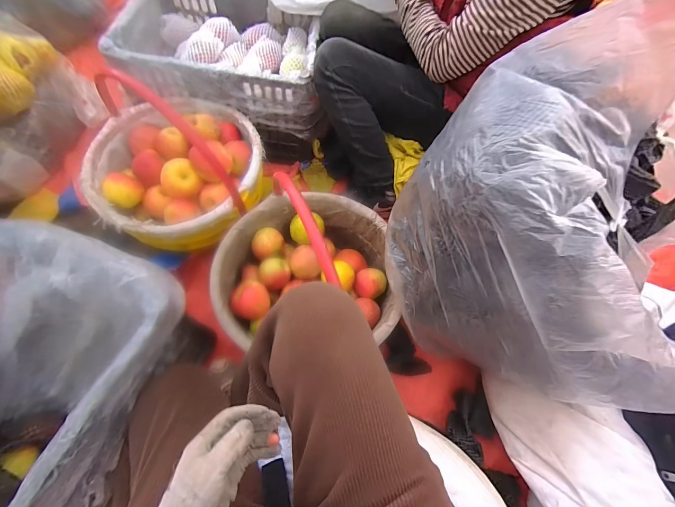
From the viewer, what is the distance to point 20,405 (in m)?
0.625

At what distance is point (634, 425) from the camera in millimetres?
567

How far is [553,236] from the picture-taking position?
31.3 centimetres

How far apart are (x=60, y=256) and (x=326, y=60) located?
61.8 centimetres

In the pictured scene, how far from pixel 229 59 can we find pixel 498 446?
114.0 cm

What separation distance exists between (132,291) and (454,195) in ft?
1.615

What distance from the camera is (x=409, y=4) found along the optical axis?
2.185 ft

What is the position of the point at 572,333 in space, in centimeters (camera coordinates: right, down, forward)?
(25.1, 8.5, 33.2)

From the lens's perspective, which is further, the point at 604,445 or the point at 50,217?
the point at 50,217

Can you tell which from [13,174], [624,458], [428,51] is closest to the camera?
[624,458]

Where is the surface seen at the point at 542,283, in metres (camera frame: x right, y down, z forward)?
(0.220, 0.032, 0.332)

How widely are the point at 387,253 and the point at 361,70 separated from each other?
1.354 ft

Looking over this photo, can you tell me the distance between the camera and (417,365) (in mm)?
731

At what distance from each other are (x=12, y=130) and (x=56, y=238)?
0.509 m

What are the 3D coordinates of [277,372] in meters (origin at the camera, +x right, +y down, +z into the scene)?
(-0.071, 0.142, 0.372)

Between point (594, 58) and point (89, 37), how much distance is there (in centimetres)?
140.3

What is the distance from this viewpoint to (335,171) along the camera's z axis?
0.939 m

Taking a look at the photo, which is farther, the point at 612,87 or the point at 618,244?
the point at 618,244

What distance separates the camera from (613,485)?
49.9 centimetres

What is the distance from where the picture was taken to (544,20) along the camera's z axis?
1.813ft

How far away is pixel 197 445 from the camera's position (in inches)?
12.07

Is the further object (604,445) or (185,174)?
(185,174)

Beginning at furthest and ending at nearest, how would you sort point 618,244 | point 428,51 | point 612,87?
point 428,51 → point 618,244 → point 612,87
